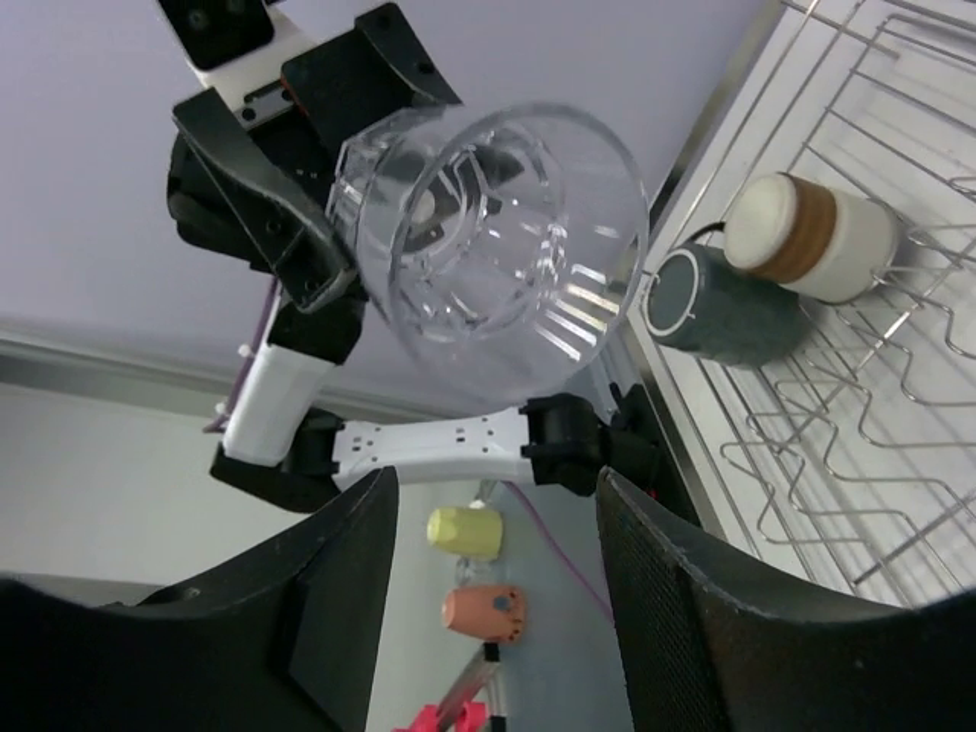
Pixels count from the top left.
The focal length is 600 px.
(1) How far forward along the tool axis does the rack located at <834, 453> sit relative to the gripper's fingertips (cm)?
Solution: 15.0 cm
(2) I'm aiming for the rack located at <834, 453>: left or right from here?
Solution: right
